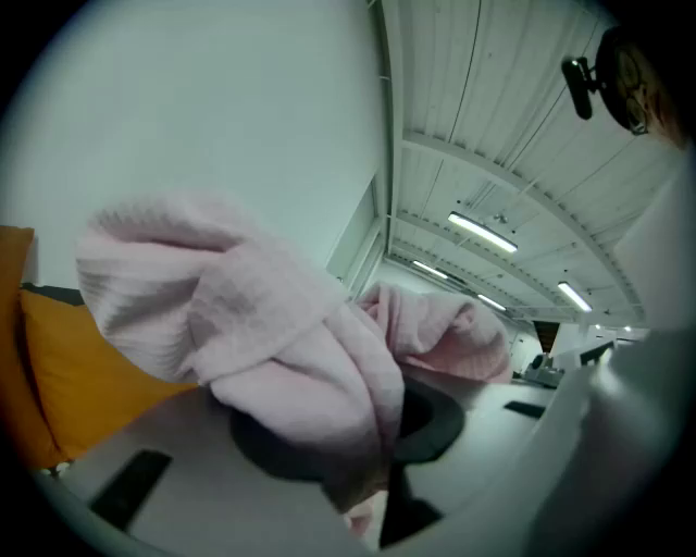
> Locate the cloth and estimate the distance from the camera (feet).
(x=261, y=337), 0.2 ft
